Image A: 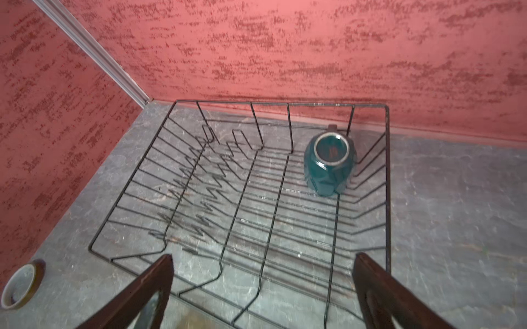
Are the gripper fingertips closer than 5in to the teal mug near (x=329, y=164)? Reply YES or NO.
NO
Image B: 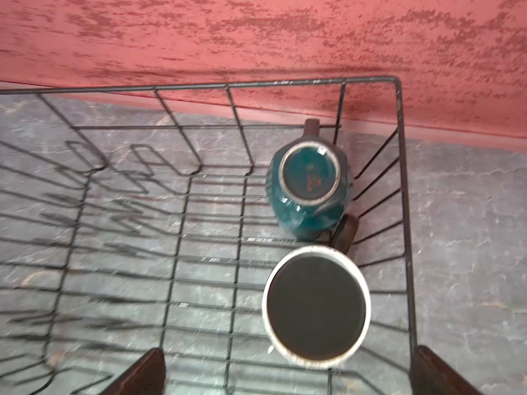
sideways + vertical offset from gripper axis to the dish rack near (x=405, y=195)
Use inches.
3.9in to the right, then 0.5in up
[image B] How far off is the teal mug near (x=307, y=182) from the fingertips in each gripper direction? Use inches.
0.8in to the right, then 0.9in up, then 4.8in forward
